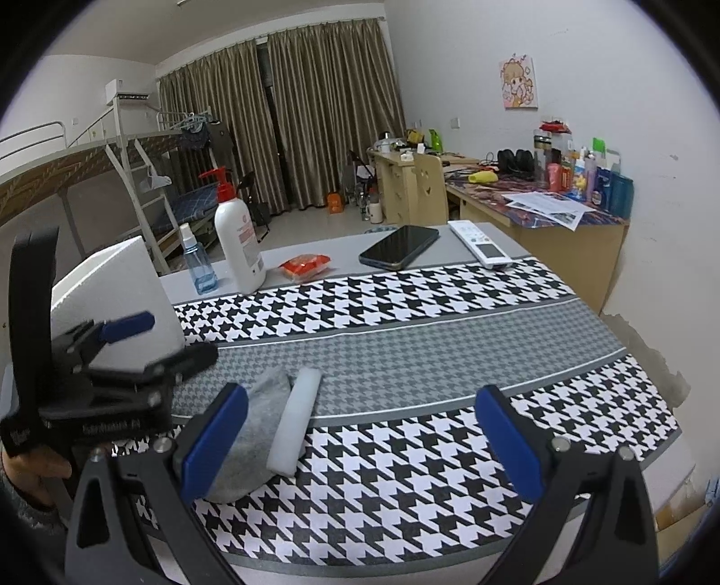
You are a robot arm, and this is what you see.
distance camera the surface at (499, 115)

1.15 m.

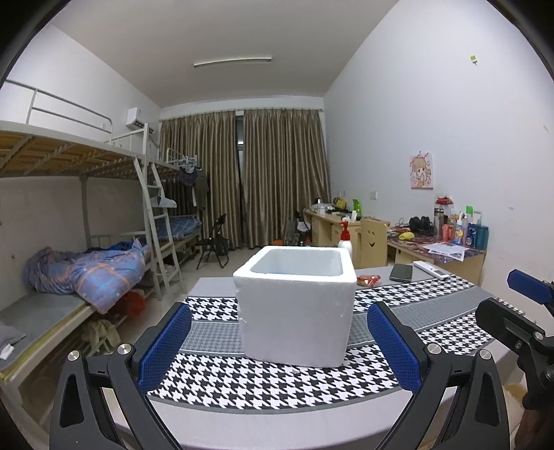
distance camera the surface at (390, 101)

1.65 m.

